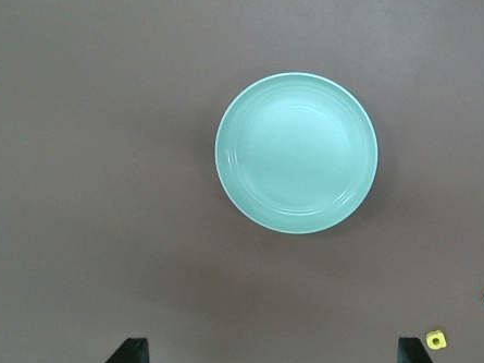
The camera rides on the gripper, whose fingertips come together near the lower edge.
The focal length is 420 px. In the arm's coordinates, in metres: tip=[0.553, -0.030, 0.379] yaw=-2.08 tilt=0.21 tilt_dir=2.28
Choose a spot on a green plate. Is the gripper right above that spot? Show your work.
Green plate: at (297, 154)
Going straight down, the gripper lands at: (314, 150)
Error right in the image ≈ -0.021 m
Error up in the image ≈ -0.005 m
Image right, in the arm's axes = (cos(yaw), sin(yaw)) = (cos(-2.08), sin(-2.08)) = (-0.487, -0.873)
Image up, in the arm's axes = (-sin(yaw), cos(yaw)) = (0.873, -0.487)
Move = error right * image right + error up * image up = -0.021 * (-0.487, -0.873) + (-0.005) * (0.873, -0.487) = (0.006, 0.021) m
Goal = tip + move = (0.553, -0.030) + (0.006, 0.021) = (0.559, -0.009) m
Distance to move = sqrt(0.006^2 + 0.021^2) = 0.022 m
Lined up (within 0.02 m)? 0.022 >= 0.02, so no
